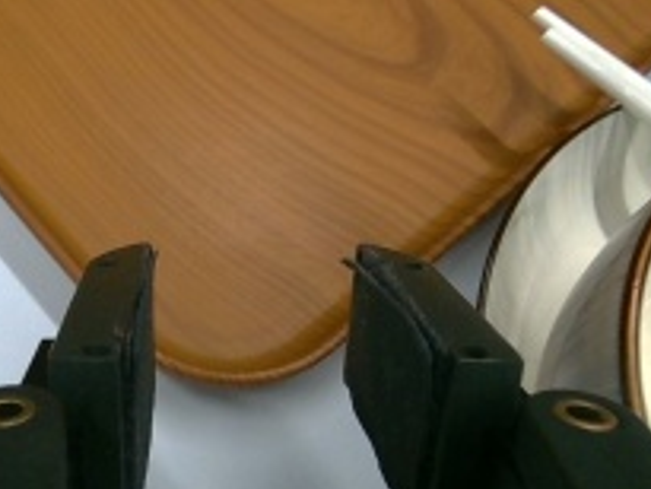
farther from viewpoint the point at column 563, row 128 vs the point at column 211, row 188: the point at column 563, row 128
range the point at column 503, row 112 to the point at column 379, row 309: 14 cm
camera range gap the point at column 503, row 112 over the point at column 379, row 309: 12 cm
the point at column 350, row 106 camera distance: 20 cm
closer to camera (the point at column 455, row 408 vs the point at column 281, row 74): the point at column 455, row 408
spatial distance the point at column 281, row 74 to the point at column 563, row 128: 8 cm
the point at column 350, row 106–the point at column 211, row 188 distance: 5 cm
